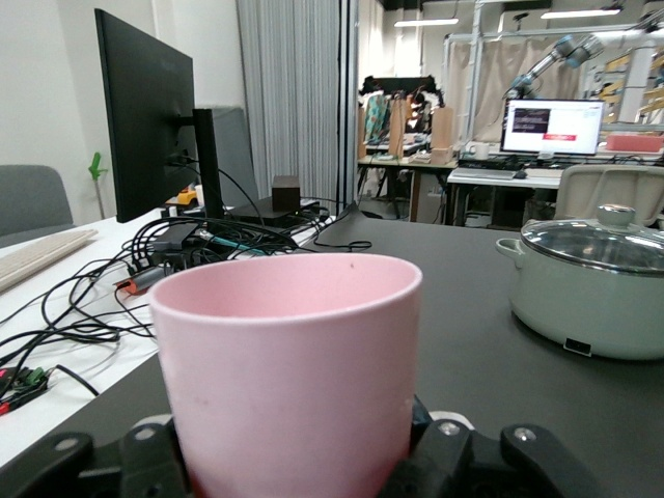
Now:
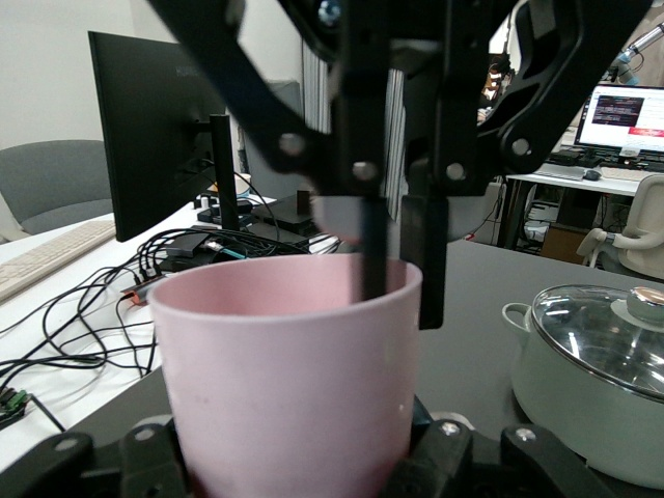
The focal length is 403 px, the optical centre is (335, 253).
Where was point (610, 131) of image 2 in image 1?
[528, 138]
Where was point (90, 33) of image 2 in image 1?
[97, 11]
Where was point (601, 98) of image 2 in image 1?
[516, 110]
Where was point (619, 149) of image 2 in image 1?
[537, 154]
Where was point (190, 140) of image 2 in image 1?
[173, 134]
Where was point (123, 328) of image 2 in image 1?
[128, 311]
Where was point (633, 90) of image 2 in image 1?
[541, 103]
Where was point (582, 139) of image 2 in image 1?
[506, 147]
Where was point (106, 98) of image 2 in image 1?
[110, 74]
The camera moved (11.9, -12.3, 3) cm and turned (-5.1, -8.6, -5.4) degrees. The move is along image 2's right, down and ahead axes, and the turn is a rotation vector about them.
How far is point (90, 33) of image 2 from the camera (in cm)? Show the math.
Same point in image 1: (97, 11)
Lens distortion: small
Without the rotation = (97, 11) rotated by (5.1, 8.6, 5.4) degrees = (186, -40)
Shift in x = 186 - 90 = 96 px
Pixels from centre = 186 - 335 = -149 px
Depth = (focal length * move right - pixels from centre * move ahead) / shift = (403 * 11.9 - (-149) * 3) / 96 = (4795.7 - (-447)) / 96 = 5242.7 / 96 = 54.6 cm
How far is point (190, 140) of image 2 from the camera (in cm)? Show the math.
Same point in image 1: (173, 134)
Lens distortion: small
Without the rotation = (173, 134) rotated by (5.1, 8.6, 5.4) degrees = (249, 88)
Shift in x = 249 - 190 = 59 px
Pixels from centre = 249 - 335 = -86 px
Depth = (focal length * move right - pixels from centre * move ahead) / shift = (403 * 11.9 - (-86) * 3) / 59 = (4795.7 - (-258)) / 59 = 5053.7 / 59 = 85.7 cm
